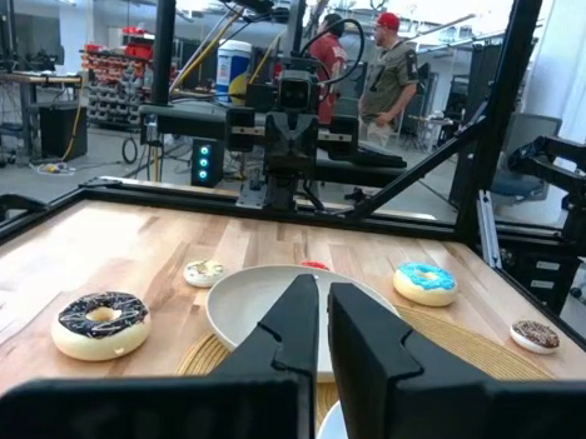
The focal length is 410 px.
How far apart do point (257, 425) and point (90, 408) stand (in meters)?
0.015

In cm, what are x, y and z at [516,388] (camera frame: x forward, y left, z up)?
(3.6, -2.0, -1.5)

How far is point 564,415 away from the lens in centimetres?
3.6

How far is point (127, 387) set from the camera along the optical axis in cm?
3.5

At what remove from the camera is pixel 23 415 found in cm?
3.5

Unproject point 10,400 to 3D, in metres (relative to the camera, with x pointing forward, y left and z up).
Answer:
(0.035, 0.025, -0.016)

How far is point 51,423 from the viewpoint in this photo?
3.5 cm

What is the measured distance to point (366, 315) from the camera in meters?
0.083

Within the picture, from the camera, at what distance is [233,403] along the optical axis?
0.035 meters

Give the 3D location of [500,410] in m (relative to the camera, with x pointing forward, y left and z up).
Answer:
(0.036, -0.019, -0.017)

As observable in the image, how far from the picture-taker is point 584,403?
0.036 m

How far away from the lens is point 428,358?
0.215 ft

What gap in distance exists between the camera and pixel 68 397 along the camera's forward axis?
0.034 m
